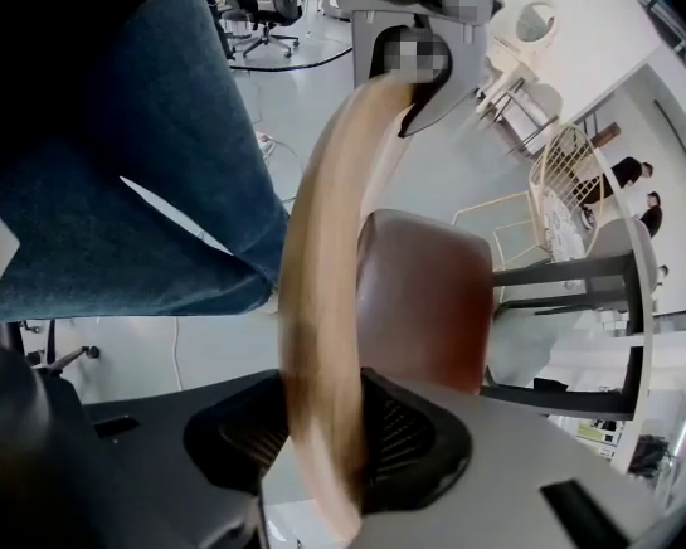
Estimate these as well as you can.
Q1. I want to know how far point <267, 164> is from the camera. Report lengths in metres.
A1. Looks like 0.769 m.

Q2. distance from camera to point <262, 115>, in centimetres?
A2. Looks like 83.6 cm.

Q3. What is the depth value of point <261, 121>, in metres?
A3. I'd estimate 0.824 m.

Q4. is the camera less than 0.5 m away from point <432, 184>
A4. no

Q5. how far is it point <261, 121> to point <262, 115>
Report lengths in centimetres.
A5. About 6.4 cm.

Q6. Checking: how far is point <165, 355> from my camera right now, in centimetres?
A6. 52.4 cm from the camera.

